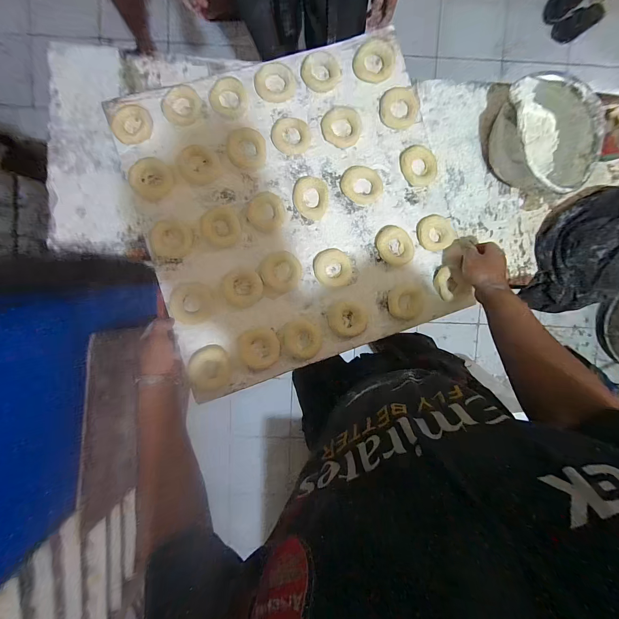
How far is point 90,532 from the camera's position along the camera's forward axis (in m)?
1.005

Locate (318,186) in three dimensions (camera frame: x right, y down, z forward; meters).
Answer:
(0.017, -0.234, 0.559)

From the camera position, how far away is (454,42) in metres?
1.415

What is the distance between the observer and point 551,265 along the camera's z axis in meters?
0.604

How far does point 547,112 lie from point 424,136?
239 mm

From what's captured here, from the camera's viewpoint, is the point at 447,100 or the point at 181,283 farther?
the point at 447,100

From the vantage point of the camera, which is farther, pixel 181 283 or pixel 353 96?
pixel 353 96

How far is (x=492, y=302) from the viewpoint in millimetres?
473

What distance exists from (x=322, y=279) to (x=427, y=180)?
29.6 cm

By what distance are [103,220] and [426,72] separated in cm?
171.2

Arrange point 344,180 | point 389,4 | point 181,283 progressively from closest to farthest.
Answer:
point 181,283 → point 344,180 → point 389,4

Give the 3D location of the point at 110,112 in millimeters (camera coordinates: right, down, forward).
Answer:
(-365, -363, 539)

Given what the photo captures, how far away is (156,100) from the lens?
548 mm

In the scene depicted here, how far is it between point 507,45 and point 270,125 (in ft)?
5.299

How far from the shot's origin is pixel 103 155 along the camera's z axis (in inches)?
23.71

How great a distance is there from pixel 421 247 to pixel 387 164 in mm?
180

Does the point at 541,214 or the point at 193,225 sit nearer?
the point at 193,225

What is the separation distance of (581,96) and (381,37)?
38.0 cm

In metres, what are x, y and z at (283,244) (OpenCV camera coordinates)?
(-0.049, -0.123, 0.553)

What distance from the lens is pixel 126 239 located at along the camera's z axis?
613mm

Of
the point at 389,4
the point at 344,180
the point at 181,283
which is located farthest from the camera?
the point at 389,4

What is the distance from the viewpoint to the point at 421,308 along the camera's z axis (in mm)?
578

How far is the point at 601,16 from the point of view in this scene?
1.467 metres
